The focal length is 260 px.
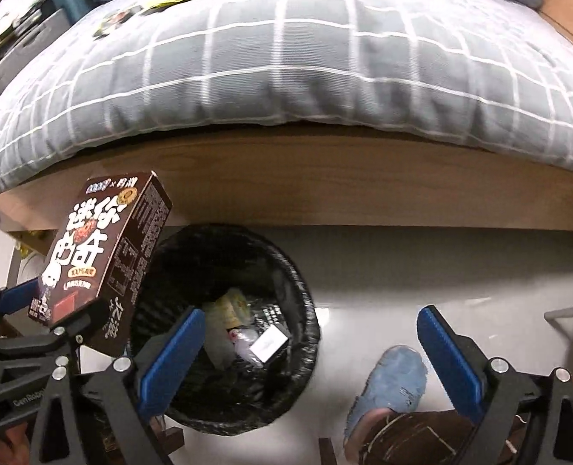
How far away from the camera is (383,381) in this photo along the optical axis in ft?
1.406

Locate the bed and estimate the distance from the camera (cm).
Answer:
(307, 87), 14.8 cm

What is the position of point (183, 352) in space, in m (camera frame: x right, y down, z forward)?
(-0.040, 0.045, 0.087)

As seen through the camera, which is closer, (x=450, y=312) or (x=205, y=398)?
(x=205, y=398)

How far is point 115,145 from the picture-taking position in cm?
22.3

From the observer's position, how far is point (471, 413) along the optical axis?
0.161 ft

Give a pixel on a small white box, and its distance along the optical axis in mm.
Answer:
[270, 343], 429 mm

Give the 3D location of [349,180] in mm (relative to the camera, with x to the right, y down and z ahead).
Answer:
(63, -54, 258)

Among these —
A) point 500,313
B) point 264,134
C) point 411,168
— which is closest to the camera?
point 264,134

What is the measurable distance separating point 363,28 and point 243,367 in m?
0.518

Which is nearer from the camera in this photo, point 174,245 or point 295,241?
point 174,245

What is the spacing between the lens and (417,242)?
591 millimetres

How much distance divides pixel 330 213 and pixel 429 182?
128mm

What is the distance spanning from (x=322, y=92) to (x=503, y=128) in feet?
0.480

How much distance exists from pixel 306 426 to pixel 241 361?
0.211 metres

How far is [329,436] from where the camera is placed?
0.434 metres

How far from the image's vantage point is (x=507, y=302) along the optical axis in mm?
496

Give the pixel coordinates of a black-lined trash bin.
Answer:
(299,283)

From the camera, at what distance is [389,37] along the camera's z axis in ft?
0.423

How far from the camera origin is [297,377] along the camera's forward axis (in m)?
0.273
